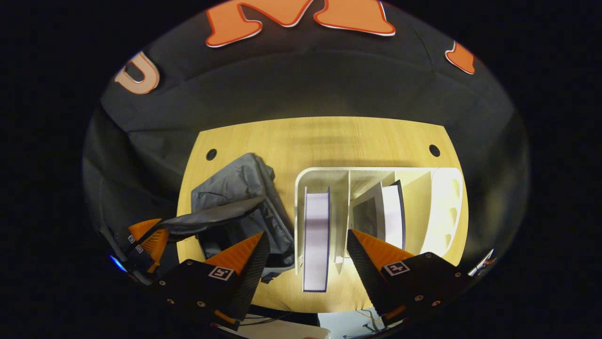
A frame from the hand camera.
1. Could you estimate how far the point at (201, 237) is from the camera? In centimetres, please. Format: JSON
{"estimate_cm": 33.7}
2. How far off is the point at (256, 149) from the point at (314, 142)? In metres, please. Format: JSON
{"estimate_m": 0.203}
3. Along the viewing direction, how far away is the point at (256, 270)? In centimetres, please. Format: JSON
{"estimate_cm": 8.9}
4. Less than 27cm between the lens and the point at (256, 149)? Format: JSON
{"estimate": false}
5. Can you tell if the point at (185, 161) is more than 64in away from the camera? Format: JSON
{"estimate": false}
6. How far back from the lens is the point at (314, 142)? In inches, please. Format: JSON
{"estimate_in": 19.1}
